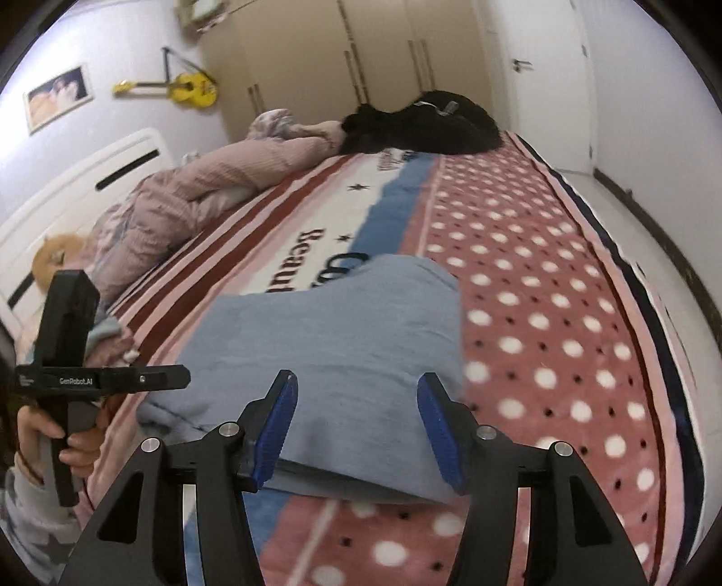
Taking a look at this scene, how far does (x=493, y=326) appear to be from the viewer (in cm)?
22.9

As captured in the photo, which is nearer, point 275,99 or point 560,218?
point 560,218

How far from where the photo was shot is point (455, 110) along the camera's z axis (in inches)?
25.55

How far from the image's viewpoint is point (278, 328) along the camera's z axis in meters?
0.26

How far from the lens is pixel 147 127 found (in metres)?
1.23

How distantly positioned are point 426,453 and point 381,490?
4.3cm

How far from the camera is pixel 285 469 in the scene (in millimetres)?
166

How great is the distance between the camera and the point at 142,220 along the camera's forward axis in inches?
24.34

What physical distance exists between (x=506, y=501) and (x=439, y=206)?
0.46 meters

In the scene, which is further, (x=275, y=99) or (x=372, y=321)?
(x=275, y=99)

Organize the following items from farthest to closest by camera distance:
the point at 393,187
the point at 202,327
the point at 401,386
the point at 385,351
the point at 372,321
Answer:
1. the point at 393,187
2. the point at 202,327
3. the point at 372,321
4. the point at 385,351
5. the point at 401,386

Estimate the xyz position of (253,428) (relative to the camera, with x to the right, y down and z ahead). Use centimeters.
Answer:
(-3.2, 3.9, 7.8)

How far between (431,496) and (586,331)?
7.96 inches

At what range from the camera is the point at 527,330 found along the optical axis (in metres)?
0.21

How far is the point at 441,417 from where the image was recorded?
0.09m

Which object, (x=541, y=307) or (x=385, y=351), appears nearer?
(x=385, y=351)

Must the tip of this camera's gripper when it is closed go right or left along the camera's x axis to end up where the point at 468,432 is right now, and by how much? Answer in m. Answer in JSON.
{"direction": "right", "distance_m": 0.035}

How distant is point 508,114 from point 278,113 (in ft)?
6.32

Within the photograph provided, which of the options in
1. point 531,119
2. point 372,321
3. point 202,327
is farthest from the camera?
point 531,119

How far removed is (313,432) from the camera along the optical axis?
152 mm

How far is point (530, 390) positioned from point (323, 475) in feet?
0.53

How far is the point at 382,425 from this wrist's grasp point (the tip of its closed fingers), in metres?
0.04

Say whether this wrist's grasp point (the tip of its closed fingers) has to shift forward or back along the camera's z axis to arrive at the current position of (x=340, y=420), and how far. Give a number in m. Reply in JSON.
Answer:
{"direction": "forward", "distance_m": 0.026}

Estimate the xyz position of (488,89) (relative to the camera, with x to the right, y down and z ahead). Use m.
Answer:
(0.863, -1.391, 1.206)

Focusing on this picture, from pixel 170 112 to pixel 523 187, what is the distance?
2.31m

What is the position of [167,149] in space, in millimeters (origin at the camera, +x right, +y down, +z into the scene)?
(-1266, -1065, 1346)

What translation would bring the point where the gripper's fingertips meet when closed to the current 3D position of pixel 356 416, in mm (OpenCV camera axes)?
(1, 28, 27)
